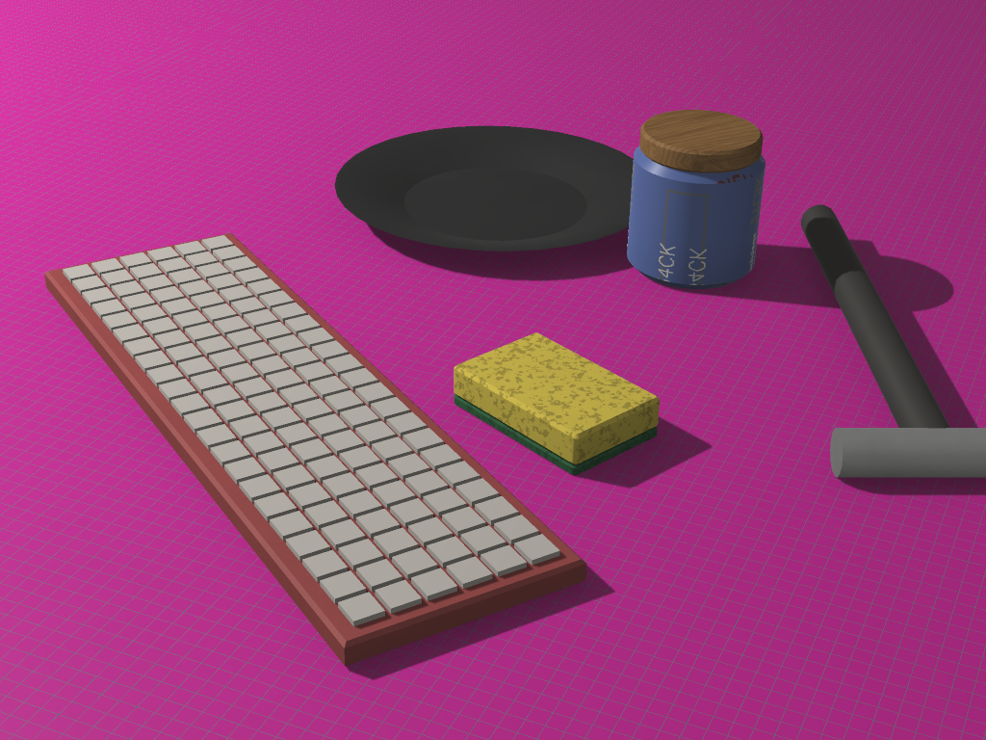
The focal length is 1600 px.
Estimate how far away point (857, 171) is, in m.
1.249
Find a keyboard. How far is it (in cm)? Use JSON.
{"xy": [311, 448], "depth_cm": 84.8}
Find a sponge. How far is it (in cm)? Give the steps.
Position in the image: (556, 403)
Edge pixels: (471, 358), (635, 446)
Span in pixels = sqrt((635 - 471)^2 + (446 - 358)^2) = 186 px
True span: about 10.8 cm
Depth = focal length * true span / span in pixels = 1600 * 10.8 / 186 = 92.9 cm
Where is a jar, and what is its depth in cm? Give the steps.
Position in the image: (695, 198)
Edge pixels: (690, 288), (703, 110)
Span in pixels = sqrt((703 - 690)^2 + (288 - 110)^2) = 178 px
True span: about 12.2 cm
Depth = focal length * true span / span in pixels = 1600 * 12.2 / 178 = 109.7 cm
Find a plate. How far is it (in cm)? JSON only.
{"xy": [490, 188], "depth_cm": 119.4}
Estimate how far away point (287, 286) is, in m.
1.021
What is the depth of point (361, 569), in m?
0.755
